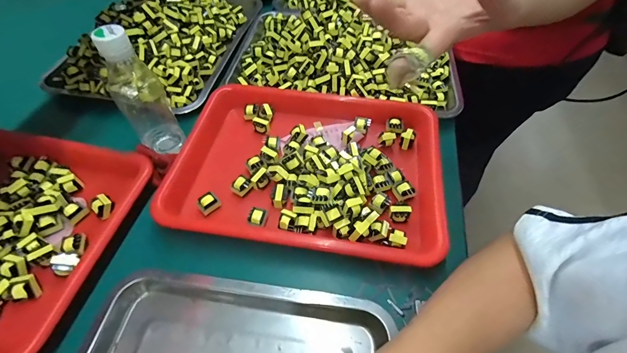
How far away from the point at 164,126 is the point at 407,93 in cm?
36.6

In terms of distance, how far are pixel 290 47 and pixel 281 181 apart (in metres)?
0.241

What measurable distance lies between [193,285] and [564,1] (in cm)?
55.0

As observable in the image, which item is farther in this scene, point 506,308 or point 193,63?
point 193,63

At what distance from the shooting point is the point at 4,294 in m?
0.325

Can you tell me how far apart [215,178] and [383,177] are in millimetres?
229

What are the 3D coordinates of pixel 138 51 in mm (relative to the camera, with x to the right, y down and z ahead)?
(-282, -201, 516)

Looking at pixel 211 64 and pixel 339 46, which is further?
pixel 211 64

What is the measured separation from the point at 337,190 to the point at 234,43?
39.0 cm

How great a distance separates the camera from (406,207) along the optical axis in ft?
1.264

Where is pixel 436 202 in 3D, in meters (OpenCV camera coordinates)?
(0.147, 0.031, 0.380)

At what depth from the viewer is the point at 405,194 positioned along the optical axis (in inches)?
15.75

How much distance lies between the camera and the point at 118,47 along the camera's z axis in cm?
33.4

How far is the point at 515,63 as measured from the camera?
59.9 cm

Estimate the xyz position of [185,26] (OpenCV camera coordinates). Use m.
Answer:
(-0.233, -0.273, 0.583)

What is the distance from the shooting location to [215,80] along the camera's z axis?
0.550 meters

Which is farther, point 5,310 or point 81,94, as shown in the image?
point 81,94

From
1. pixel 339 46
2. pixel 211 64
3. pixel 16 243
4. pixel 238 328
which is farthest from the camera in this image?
pixel 211 64

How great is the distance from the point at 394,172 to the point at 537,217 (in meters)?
0.161

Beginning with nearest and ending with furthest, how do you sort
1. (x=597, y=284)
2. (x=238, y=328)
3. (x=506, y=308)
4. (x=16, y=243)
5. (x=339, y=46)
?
(x=597, y=284) < (x=506, y=308) < (x=238, y=328) < (x=16, y=243) < (x=339, y=46)

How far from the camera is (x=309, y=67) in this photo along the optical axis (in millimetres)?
507

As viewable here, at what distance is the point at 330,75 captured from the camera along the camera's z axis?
50.0 cm

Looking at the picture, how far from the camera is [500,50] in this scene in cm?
58.3
